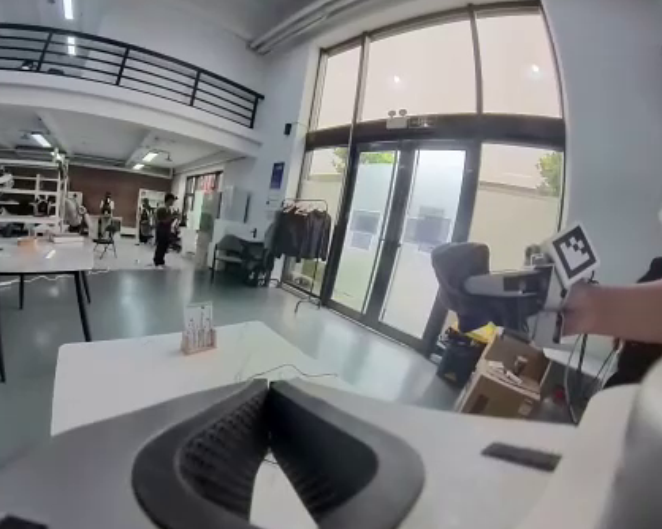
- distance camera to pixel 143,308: 207 cm
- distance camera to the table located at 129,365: 43 cm
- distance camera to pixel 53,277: 177 cm
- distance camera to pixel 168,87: 270 cm
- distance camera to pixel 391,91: 298 cm
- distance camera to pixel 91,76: 173 cm
